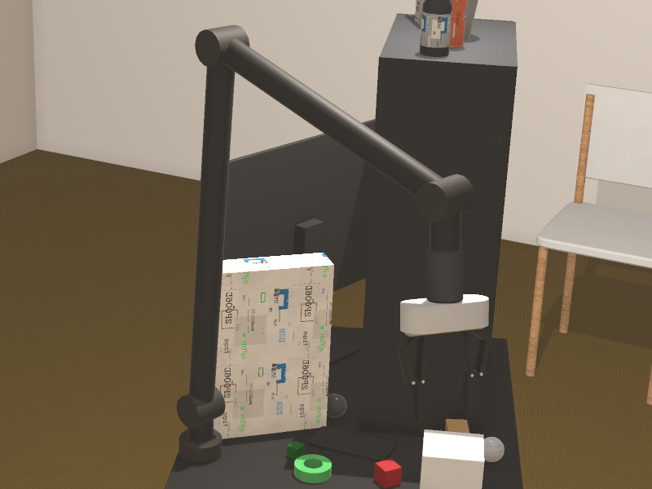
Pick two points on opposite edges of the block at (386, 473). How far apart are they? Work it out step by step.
True size ≈ 4.4 cm
Edge pixels: (374, 473), (401, 473)
Size in the image = 401 − 374 = 27 px
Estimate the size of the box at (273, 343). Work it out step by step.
True size ≈ 31.9 cm
Edge pixels: (269, 433), (278, 256)
Size in the image = √((278 − 269)² + (433 − 256)²) = 177 px
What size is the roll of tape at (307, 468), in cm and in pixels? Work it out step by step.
True size ≈ 6.1 cm
Edge pixels: (294, 468), (331, 468)
Size in the image = 331 − 294 = 37 px
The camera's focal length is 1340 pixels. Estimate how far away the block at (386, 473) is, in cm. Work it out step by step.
Depth = focal length × true size / size in the image = 1340 × 4.4 / 27 = 218.4 cm
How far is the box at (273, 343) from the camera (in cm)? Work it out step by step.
Depth = focal length × true size / size in the image = 1340 × 31.9 / 177 = 241.5 cm
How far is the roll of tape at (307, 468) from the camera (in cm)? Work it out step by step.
Depth = focal length × true size / size in the image = 1340 × 6.1 / 37 = 220.9 cm
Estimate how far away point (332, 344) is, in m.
2.69
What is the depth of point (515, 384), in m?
4.12
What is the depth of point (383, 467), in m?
2.20
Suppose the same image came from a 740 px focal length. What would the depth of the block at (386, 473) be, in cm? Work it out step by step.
Depth = focal length × true size / size in the image = 740 × 4.4 / 27 = 120.6 cm
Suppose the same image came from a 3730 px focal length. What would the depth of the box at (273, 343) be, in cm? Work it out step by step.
Depth = focal length × true size / size in the image = 3730 × 31.9 / 177 = 672.2 cm
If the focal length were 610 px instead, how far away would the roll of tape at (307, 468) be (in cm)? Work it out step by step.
Depth = focal length × true size / size in the image = 610 × 6.1 / 37 = 100.6 cm
